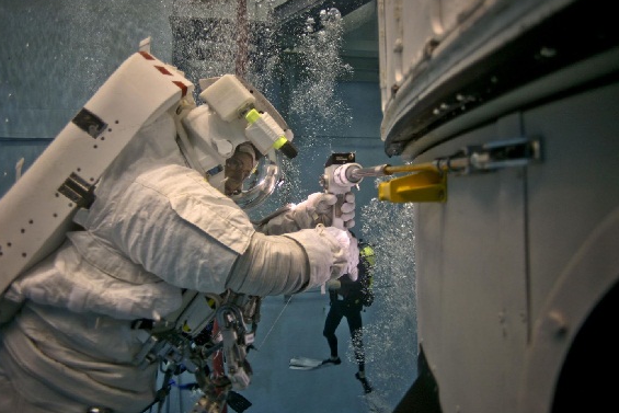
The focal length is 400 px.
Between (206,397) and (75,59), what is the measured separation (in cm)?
622

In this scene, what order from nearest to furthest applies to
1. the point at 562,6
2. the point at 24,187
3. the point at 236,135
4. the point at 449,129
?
the point at 562,6 → the point at 449,129 → the point at 24,187 → the point at 236,135

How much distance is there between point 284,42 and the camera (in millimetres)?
5798

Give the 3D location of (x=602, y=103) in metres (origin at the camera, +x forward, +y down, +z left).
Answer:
(0.52, -0.13, -0.37)

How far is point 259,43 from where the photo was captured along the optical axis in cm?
574

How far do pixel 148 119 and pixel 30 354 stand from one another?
0.97 metres

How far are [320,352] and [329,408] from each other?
28.6 inches

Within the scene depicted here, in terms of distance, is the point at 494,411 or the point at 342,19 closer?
the point at 494,411

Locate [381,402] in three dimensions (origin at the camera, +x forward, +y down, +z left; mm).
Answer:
(5927, 2877, -1058)

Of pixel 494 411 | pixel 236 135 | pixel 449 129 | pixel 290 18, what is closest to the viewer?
pixel 494 411

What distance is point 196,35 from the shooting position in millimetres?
5673

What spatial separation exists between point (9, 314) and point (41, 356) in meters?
0.24

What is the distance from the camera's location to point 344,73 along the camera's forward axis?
6.25 metres

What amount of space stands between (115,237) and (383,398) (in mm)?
5740

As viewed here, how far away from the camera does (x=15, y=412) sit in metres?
1.48

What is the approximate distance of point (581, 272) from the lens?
525mm

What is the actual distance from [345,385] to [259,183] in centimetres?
455

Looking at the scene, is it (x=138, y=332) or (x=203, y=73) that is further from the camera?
(x=203, y=73)

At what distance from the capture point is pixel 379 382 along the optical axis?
6.25m

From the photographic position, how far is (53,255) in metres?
1.50

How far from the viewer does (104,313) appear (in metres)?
1.43

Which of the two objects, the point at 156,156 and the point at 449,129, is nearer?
the point at 449,129

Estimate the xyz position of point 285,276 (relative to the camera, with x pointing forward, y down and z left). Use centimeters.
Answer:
(148, 26, 9)
